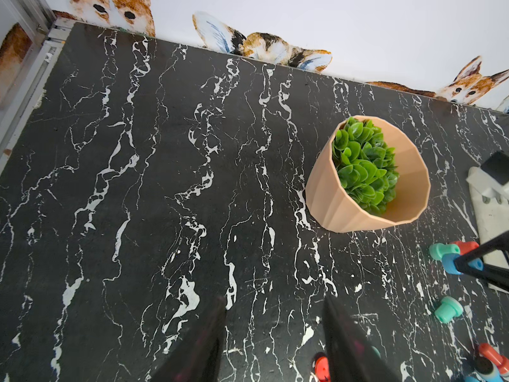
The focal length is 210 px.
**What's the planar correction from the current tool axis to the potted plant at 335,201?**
Shift 0.067 meters right and 0.037 meters down.

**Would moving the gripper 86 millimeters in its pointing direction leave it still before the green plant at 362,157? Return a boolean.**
true

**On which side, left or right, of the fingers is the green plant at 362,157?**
Right, as far as I can tell.

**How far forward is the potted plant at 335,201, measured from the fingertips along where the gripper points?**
About 0.150 meters.

